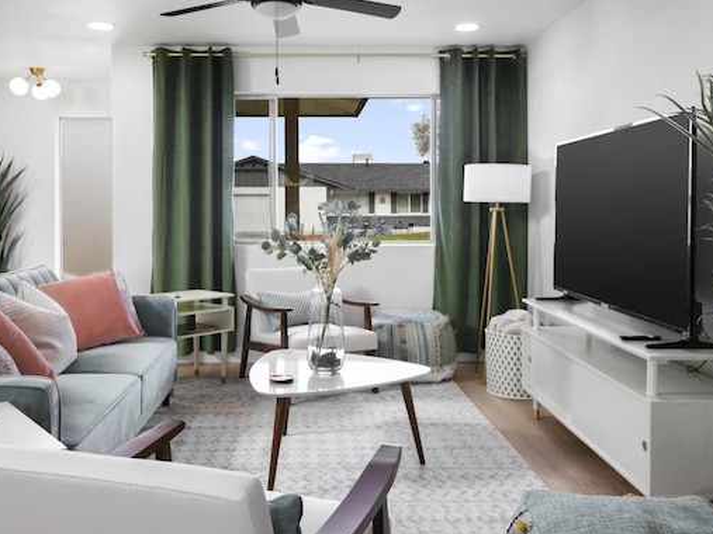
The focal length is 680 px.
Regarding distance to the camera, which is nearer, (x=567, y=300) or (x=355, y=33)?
(x=567, y=300)

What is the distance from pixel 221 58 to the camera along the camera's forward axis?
17.5 ft

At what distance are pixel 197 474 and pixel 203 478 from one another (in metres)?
0.02

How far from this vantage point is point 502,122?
5464mm

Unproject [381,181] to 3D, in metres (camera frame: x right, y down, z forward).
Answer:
(0.21, -0.71, 5.68)

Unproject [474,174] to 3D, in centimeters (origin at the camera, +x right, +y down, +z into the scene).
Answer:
(85, -67, 498)

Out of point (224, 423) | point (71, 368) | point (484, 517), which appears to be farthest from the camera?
point (224, 423)

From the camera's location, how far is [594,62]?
13.8ft

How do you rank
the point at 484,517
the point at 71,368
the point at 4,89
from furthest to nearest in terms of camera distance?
1. the point at 4,89
2. the point at 71,368
3. the point at 484,517

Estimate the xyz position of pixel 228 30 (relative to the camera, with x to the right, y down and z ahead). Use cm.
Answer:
(-93, -172, 488)

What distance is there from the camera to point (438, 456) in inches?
136

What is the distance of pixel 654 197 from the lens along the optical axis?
120 inches

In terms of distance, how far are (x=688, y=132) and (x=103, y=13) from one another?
361 centimetres

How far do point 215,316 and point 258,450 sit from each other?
193 centimetres

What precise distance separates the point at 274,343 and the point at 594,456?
7.03ft

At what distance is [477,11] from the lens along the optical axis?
4484 millimetres

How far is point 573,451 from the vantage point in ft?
11.7

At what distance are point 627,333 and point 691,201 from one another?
69 cm

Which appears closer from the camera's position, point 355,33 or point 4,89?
point 355,33

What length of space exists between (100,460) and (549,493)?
4.15ft

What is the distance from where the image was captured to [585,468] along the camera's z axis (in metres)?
3.34

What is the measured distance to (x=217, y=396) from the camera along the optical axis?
454 centimetres

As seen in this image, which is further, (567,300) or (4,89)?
(4,89)
